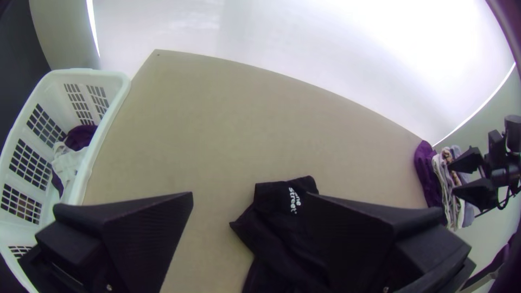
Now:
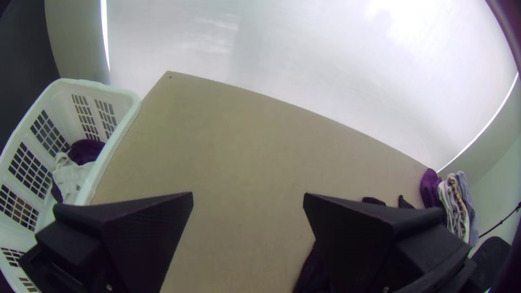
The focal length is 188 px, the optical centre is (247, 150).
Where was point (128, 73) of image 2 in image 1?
[118, 55]
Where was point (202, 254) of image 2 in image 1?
[195, 225]
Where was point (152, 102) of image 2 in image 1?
[141, 82]
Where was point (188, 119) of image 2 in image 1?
[177, 95]
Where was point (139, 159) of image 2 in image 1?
[131, 137]
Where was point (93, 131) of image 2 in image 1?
[87, 116]
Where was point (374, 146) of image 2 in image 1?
[366, 118]
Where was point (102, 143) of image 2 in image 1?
[96, 127]
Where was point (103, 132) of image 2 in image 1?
[97, 116]
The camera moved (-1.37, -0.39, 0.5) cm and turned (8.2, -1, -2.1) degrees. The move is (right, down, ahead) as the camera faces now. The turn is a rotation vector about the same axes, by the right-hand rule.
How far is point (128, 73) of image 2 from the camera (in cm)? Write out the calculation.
In image 1: (118, 55)
Lens distortion: too large to triangulate
Estimated depth ≈ 58.5 cm
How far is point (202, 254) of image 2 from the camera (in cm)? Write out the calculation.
In image 1: (195, 225)
Lens distortion: too large to triangulate
Estimated depth ≈ 23.1 cm
